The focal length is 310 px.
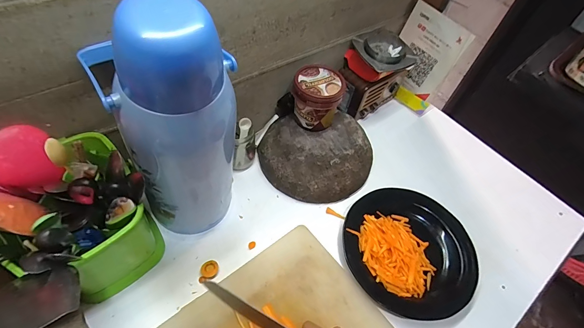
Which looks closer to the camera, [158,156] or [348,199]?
[158,156]

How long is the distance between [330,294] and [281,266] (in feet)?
0.293

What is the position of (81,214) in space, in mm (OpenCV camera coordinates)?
(-245, 59, 365)

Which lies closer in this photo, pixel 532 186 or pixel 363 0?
pixel 363 0

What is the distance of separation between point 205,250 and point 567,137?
4.221 feet

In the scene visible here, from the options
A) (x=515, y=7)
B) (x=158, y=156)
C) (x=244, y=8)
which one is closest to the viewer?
(x=158, y=156)

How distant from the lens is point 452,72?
1.731m

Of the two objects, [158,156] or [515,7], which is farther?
[515,7]

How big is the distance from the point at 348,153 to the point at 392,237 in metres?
0.175

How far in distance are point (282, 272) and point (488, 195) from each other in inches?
19.28

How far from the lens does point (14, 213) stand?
30.4cm

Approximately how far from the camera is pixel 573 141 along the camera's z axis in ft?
3.577

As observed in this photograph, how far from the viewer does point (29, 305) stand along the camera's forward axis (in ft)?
0.955

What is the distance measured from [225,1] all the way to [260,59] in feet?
0.439

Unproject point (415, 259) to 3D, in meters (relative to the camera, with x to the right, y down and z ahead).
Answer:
(0.199, 0.155, 0.506)

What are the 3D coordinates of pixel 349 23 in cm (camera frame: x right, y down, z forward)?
(11.5, -28.3, 62.9)

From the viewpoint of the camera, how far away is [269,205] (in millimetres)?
589

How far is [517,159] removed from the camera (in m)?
1.622

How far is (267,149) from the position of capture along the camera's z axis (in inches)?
24.19

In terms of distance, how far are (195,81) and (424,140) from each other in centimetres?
59.4

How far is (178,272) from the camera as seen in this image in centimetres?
50.2

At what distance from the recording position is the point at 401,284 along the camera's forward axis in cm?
49.5

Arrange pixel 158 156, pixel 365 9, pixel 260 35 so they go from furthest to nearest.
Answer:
pixel 365 9 > pixel 260 35 > pixel 158 156
